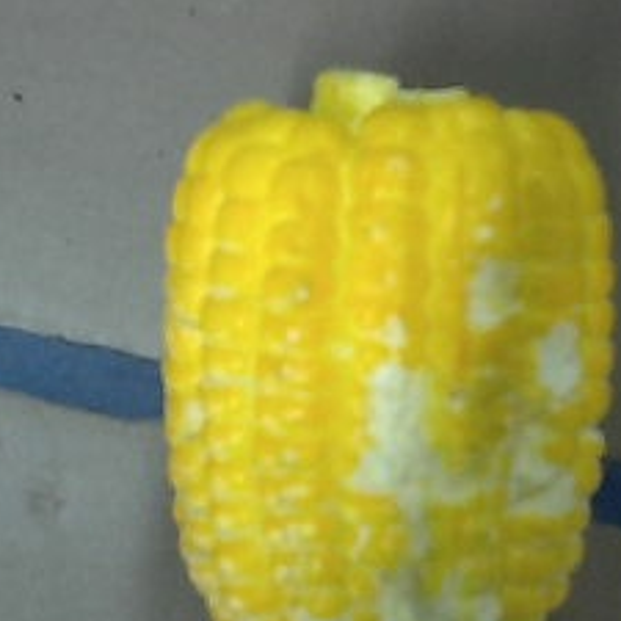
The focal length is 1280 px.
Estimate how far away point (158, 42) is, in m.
0.194
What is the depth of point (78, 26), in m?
0.194
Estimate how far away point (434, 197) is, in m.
0.128
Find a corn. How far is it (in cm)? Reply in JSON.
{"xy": [390, 274], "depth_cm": 12.7}
